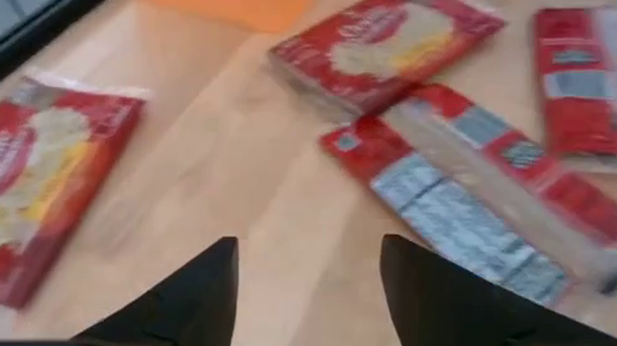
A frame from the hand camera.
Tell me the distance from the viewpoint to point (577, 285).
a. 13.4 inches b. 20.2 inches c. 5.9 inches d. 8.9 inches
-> d
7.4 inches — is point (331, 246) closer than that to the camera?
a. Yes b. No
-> b
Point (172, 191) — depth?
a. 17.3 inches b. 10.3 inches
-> b
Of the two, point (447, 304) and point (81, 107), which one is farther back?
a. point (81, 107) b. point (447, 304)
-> a
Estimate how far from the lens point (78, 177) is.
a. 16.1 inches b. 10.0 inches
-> b
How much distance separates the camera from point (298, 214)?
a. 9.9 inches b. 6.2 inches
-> a
